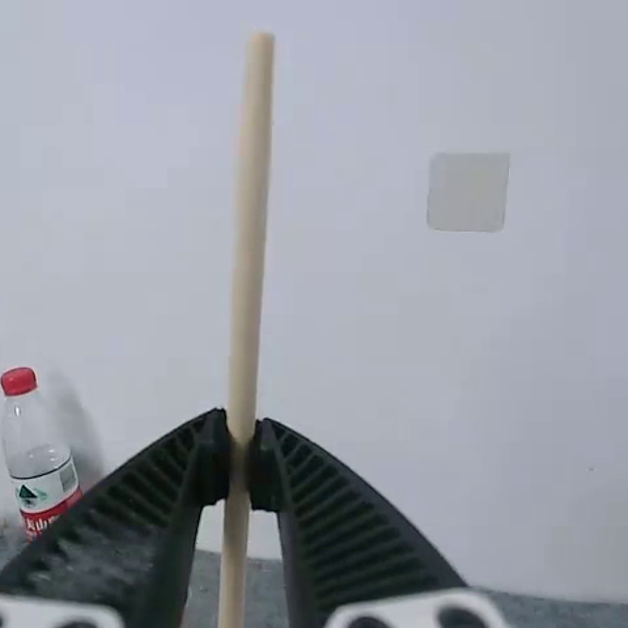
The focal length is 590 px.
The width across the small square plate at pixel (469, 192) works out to 5.5cm.
